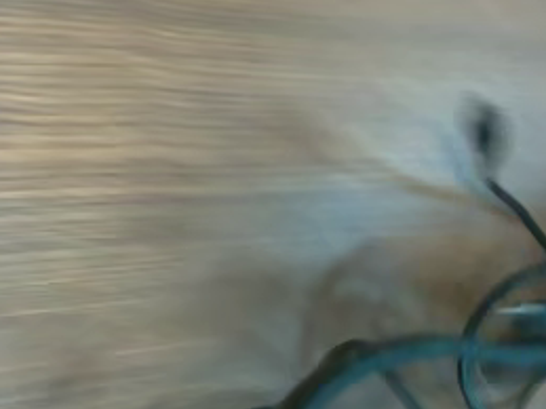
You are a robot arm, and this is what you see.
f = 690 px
What's the depth to the surface at (100,41) (inches)? Format: JSON
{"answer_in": 7.9}
the surface at (509,325) further than 5 inches from cam
Format: JSON
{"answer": true}
Range to the surface at (182,399) (inches)? Format: JSON
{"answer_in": 8.2}
The surface at (443,93) — depth (inches)? Format: JSON
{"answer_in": 10.2}
What distance separates the surface at (45,129) from the camera (inches)? Format: JSON
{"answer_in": 7.6}
Compute the depth of the surface at (13,313) in camera coordinates. In inches, please. Format: JSON
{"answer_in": 7.4}
Need depth of the surface at (180,121) from the camera. In inches, please. Format: JSON
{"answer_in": 8.3}
